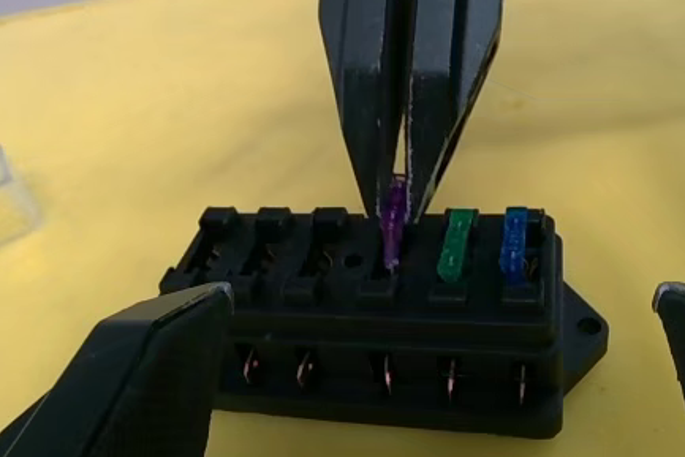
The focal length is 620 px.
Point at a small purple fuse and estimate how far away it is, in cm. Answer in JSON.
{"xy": [394, 207], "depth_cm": 13.8}
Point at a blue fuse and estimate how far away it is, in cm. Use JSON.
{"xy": [514, 228], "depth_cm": 13.0}
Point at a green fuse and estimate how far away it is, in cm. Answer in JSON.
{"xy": [461, 217], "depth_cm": 13.5}
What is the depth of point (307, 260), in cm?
14.4
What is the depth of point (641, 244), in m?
0.171
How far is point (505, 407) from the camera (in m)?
0.132
